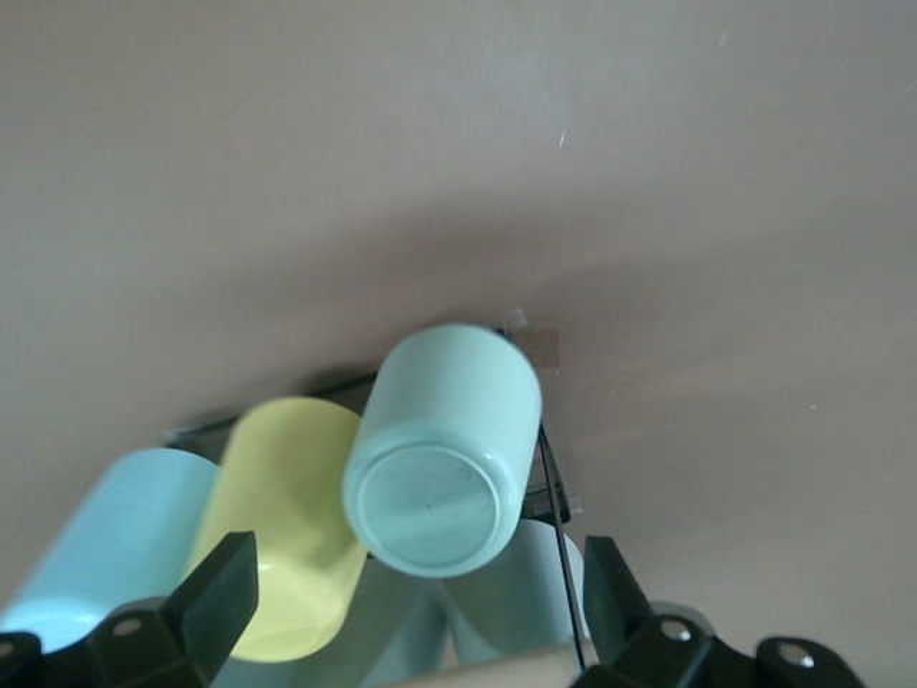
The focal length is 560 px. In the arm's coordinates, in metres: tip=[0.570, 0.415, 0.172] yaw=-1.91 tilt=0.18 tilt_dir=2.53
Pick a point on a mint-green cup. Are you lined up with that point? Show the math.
Mint-green cup: pixel (444, 445)
Going straight down, the gripper lands at: (429, 522)
Offset right in the image ≈ 0.005 m
Offset up in the image ≈ 0.027 m
Image right, in the arm's axes = (cos(yaw), sin(yaw)) = (cos(-1.91), sin(-1.91)) = (-0.333, -0.943)
Image up, in the arm's axes = (-sin(yaw), cos(yaw)) = (0.943, -0.333)
Move = offset right * image right + offset up * image up = 0.005 * (-0.333, -0.943) + 0.027 * (0.943, -0.333) = (0.024, -0.014) m
New position = tip + move = (0.570, 0.415) + (0.024, -0.014) = (0.594, 0.401) m
Distance to move = sqrt(0.024^2 + (-0.014)^2) = 0.028 m
Lined up (within 0.02 m)? 0.028 >= 0.02, so no
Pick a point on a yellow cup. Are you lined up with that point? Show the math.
Yellow cup: pixel (278, 483)
Going straight down, the gripper lands at: (429, 522)
Offset right in the image ≈ -0.059 m
Offset up in the image ≈ -0.004 m
Image right, in the arm's axes = (cos(yaw), sin(yaw)) = (cos(-1.91), sin(-1.91)) = (-0.333, -0.943)
Image up, in the arm's axes = (-sin(yaw), cos(yaw)) = (0.943, -0.333)
Move = offset right * image right + offset up * image up = -0.059 * (-0.333, -0.943) + (-0.004) * (0.943, -0.333) = (0.016, 0.057) m
New position = tip + move = (0.570, 0.415) + (0.016, 0.057) = (0.586, 0.472) m
Distance to move = sqrt(0.016^2 + 0.057^2) = 0.059 m
Lined up (within 0.02 m)? 0.059 >= 0.02, so no
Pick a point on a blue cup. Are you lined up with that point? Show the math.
Blue cup: pixel (122, 551)
Going straight down, the gripper lands at: (429, 522)
Offset right in the image ≈ -0.125 m
Offset up in the image ≈ -0.036 m
Image right, in the arm's axes = (cos(yaw), sin(yaw)) = (cos(-1.91), sin(-1.91)) = (-0.333, -0.943)
Image up, in the arm's axes = (-sin(yaw), cos(yaw)) = (0.943, -0.333)
Move = offset right * image right + offset up * image up = -0.125 * (-0.333, -0.943) + (-0.036) * (0.943, -0.333) = (0.008, 0.130) m
New position = tip + move = (0.570, 0.415) + (0.008, 0.130) = (0.578, 0.545) m
Distance to move = sqrt(0.008^2 + 0.130^2) = 0.130 m
Lined up (within 0.02 m)? 0.130 >= 0.02, so no
